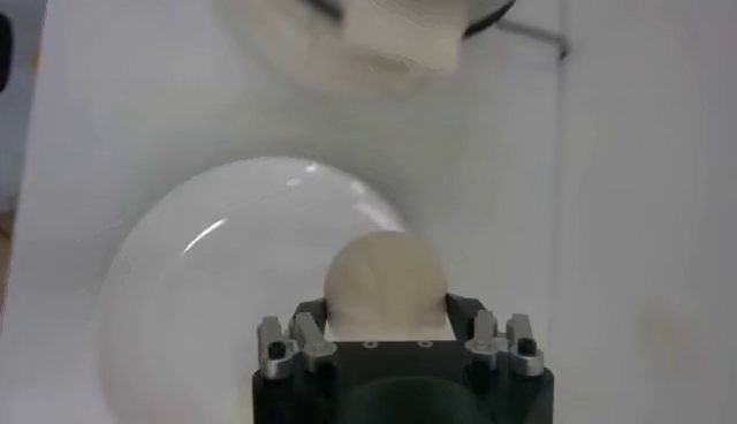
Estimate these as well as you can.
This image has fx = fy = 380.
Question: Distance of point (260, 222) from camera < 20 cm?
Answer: No.

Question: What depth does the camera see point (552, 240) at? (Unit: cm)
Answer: I'd estimate 52.4 cm.

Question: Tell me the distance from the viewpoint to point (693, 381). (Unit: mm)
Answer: It's about 359 mm away.

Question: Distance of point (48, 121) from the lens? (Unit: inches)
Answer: The camera is 13.0 in from point (48, 121).

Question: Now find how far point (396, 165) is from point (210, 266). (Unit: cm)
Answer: Best guess: 22.9 cm.

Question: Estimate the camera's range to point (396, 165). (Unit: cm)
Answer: 44.7 cm.

